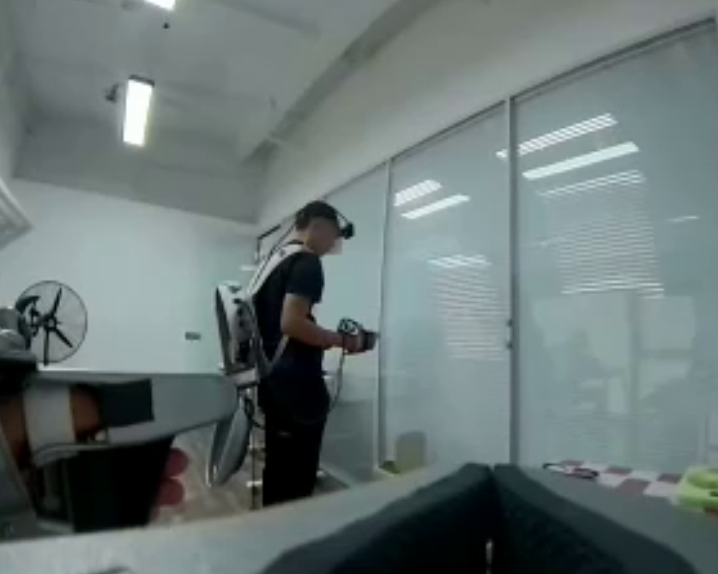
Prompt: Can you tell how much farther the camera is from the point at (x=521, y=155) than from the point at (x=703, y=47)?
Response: 2.5 ft

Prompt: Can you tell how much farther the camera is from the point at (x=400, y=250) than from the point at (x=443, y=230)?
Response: 1.1 ft

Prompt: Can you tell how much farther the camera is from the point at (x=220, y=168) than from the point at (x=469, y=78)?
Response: 9.7 ft

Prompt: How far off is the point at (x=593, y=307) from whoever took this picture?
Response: 4.3 ft

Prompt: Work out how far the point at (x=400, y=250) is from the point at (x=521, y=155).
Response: 3.3 ft

